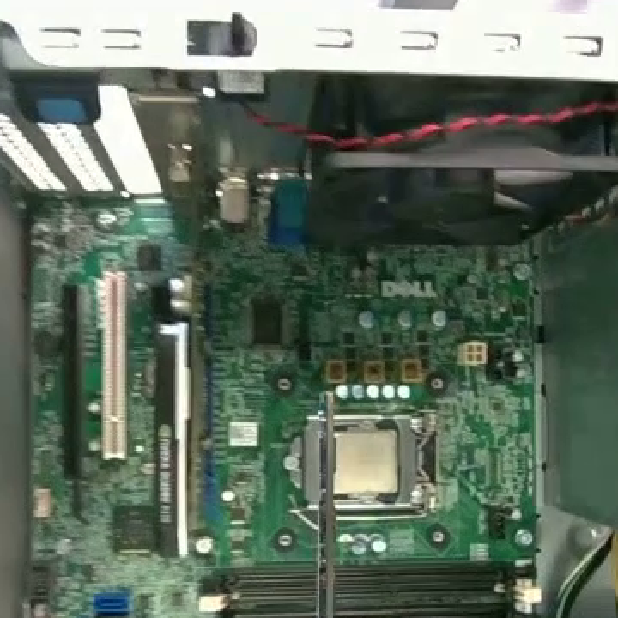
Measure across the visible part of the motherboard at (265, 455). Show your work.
Actual size ≈ 24.2 cm
Edge pixels: (33, 455), (533, 455)
Apparent size = 533 − 33 = 500 px
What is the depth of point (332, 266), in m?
0.33
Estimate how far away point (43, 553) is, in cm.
32.0
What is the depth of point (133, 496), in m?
0.32
